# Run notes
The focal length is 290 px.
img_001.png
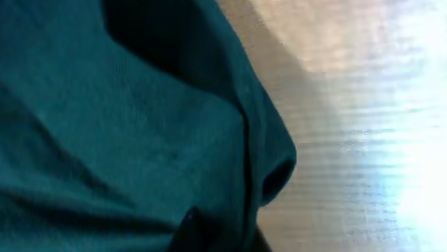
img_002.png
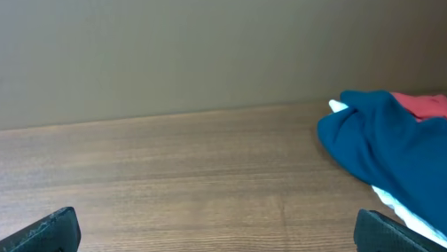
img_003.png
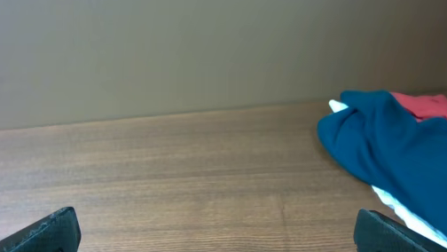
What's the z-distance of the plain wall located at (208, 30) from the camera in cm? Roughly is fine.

55cm.

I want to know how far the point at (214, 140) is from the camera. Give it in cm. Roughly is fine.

52cm.

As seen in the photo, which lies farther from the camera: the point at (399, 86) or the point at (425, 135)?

The point at (399, 86).

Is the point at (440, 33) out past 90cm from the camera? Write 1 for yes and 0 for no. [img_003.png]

0

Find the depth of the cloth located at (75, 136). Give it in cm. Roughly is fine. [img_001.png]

10cm.

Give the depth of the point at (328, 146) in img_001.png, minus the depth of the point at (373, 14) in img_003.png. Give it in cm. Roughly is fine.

-46cm.

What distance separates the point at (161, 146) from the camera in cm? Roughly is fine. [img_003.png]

52cm.

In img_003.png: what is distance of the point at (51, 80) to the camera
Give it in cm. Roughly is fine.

60cm.

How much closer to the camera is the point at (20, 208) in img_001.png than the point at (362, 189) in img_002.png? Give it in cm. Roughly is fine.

26cm.

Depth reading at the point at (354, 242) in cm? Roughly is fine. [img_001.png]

10cm.

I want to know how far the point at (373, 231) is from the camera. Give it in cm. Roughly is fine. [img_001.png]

10cm.

